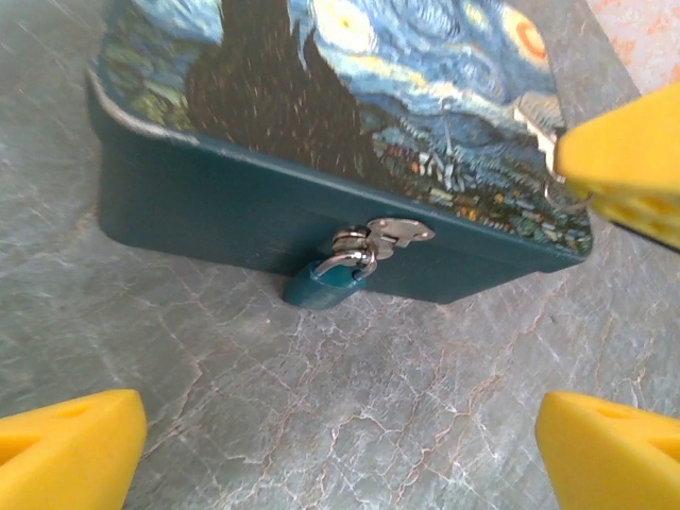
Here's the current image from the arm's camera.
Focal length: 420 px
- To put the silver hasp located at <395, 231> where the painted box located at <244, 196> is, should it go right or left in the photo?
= left
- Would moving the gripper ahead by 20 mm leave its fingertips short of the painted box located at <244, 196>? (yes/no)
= yes
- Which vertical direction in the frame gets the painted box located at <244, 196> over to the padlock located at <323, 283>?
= down
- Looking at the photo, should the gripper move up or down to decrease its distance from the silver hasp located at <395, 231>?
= up
